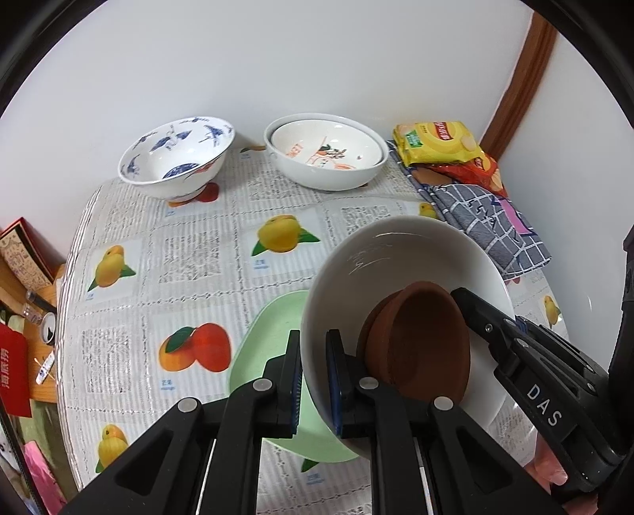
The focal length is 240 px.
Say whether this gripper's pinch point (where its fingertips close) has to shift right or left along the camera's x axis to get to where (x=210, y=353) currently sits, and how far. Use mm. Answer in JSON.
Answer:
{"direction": "left", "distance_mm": 105}

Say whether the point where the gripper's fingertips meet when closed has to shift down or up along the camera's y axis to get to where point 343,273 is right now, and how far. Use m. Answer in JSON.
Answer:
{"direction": "up", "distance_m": 0.036}

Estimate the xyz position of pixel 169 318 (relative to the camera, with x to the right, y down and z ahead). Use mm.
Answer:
(-159, 48, 233)

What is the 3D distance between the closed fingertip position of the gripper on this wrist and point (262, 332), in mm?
103

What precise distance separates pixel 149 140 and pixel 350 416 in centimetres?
44.5

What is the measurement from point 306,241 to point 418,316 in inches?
8.00

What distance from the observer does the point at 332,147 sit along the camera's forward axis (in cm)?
40.8

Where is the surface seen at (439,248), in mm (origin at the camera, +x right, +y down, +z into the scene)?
(74, -16, 129)

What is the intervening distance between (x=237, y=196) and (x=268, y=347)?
226 mm

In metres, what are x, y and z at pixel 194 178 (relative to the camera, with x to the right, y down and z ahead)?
(-0.149, -0.121, 0.263)

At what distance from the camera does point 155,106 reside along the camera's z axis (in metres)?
0.271

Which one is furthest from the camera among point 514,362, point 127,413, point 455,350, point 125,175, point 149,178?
point 149,178

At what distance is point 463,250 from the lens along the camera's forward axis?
12.2 centimetres

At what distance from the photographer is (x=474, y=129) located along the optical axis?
0.477m

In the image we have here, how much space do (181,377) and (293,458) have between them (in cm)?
13.7

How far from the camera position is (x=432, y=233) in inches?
4.90

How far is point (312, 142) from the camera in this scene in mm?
400

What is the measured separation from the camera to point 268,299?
10.36 inches

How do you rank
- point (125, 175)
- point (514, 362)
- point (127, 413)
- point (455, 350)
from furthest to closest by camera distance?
point (125, 175), point (127, 413), point (455, 350), point (514, 362)

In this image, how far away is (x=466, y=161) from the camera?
40.4 centimetres

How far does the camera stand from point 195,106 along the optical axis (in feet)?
0.998

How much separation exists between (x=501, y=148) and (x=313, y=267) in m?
0.679

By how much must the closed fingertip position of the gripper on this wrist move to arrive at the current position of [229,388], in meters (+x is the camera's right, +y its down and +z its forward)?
(-0.072, 0.063, 0.054)

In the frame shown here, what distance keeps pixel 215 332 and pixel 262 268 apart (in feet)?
0.299

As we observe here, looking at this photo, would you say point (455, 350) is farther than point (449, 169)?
No

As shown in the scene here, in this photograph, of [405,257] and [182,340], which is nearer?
[405,257]

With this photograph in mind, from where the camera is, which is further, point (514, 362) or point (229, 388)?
point (229, 388)
